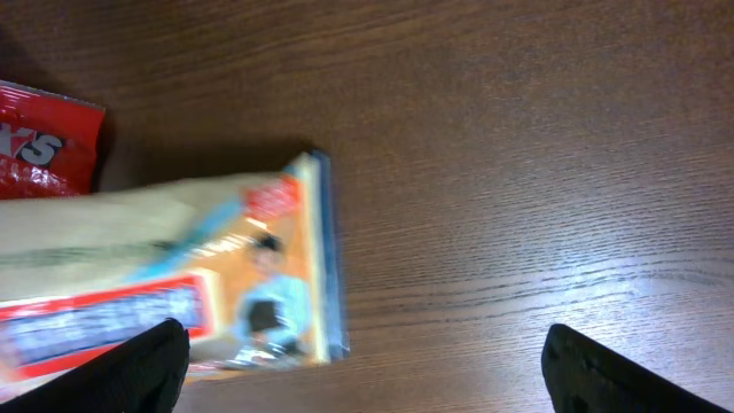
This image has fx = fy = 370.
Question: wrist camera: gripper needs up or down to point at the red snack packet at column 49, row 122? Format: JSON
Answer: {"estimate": "up"}

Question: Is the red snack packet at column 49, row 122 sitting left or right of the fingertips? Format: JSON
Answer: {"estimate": "left"}

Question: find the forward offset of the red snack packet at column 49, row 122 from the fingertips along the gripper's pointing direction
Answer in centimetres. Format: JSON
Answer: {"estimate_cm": 13.1}

